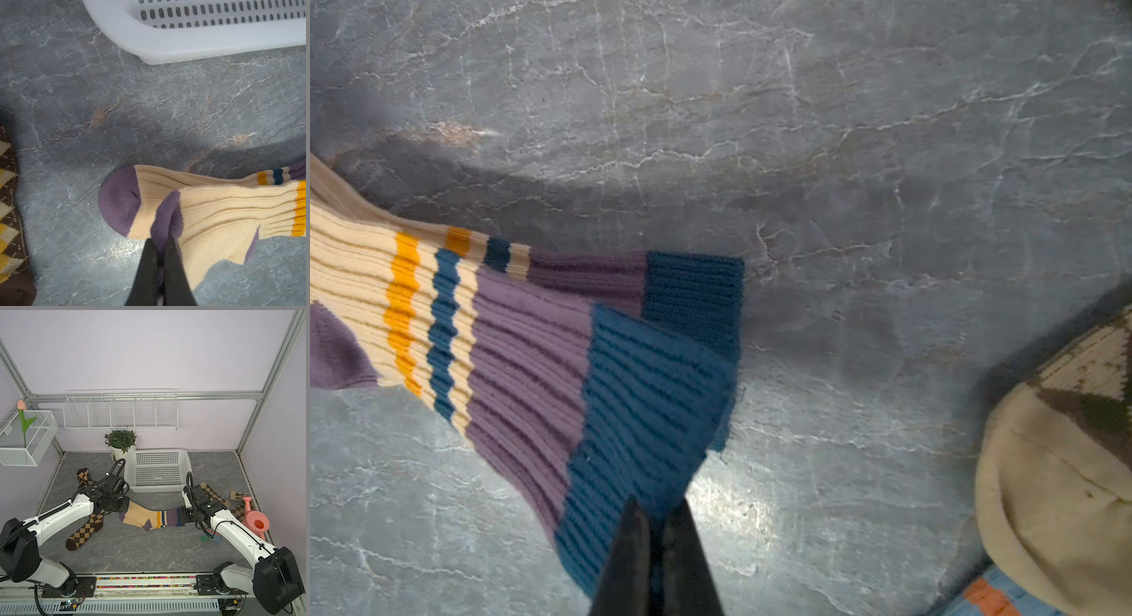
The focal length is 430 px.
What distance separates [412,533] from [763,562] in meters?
0.169

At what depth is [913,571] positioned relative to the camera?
0.185 metres

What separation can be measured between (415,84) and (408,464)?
174mm

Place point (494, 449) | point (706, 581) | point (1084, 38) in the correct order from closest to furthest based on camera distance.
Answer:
1. point (706, 581)
2. point (494, 449)
3. point (1084, 38)

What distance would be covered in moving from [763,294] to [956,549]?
0.373ft

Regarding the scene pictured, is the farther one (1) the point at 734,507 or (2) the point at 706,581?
(1) the point at 734,507

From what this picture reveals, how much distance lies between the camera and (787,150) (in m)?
0.175

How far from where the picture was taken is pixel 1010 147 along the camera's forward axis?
6.74 inches

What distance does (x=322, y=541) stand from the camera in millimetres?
200

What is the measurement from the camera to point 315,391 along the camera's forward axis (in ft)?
0.639

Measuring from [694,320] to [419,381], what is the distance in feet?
0.370

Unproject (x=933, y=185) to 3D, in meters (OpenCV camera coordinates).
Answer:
(0.076, -0.043, 0.173)

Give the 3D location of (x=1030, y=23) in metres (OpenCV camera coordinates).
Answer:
(0.108, -0.095, 0.169)

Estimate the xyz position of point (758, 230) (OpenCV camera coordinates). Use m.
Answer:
(0.014, -0.030, 0.178)

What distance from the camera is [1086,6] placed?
0.168 metres

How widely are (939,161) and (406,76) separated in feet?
0.784

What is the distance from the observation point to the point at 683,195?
0.586 feet

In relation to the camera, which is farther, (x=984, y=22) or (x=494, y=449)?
(x=984, y=22)

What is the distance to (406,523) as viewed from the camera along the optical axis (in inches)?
7.73

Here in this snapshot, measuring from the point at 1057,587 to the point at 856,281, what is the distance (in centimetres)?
11.0

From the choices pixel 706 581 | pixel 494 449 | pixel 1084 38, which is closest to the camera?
pixel 706 581

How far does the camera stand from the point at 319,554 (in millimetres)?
201
